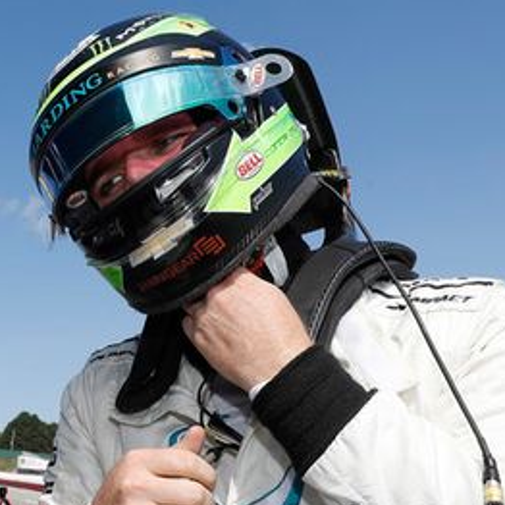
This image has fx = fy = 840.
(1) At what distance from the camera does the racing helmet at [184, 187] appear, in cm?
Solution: The depth is 88.0cm.
